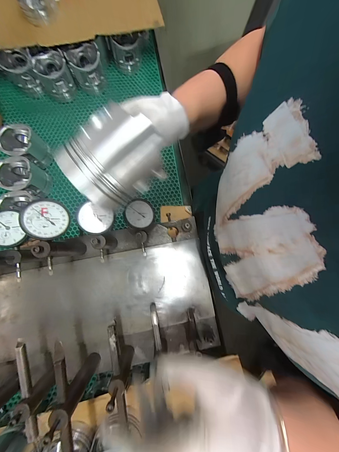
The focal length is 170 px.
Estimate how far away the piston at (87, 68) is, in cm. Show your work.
Endpoints: (78, 44), (97, 94)
Real size ≈ 15.6 cm
Apparent size = √((97 − 78)² + (94 − 44)²) = 53 px
Depth = focal length × real size / apparent size = 170 × 15.6 / 53 = 50.0 cm
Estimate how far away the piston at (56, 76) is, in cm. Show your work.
Endpoints: (42, 52), (65, 103)
Real size ≈ 15.6 cm
Apparent size = √((65 − 42)² + (103 − 52)²) = 56 px
Depth = focal length × real size / apparent size = 170 × 15.6 / 56 = 47.4 cm
